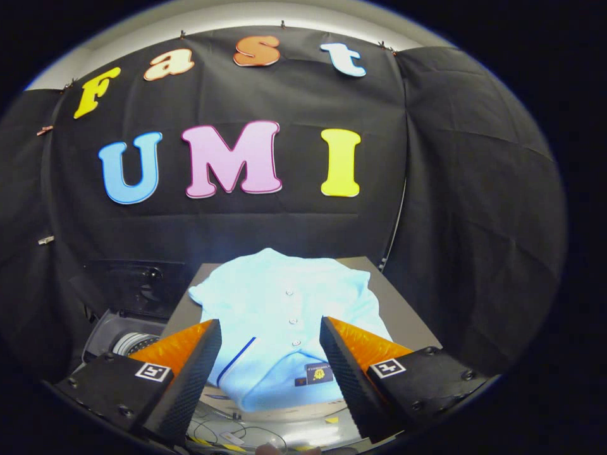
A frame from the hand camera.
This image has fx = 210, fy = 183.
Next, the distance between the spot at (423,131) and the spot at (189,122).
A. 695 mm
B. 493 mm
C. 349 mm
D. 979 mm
D
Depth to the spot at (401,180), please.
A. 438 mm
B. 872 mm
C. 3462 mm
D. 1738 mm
B
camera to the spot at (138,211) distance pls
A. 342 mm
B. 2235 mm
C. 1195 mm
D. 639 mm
D
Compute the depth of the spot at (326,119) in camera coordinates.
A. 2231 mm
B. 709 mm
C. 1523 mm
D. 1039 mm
B
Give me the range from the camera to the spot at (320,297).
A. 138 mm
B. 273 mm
B
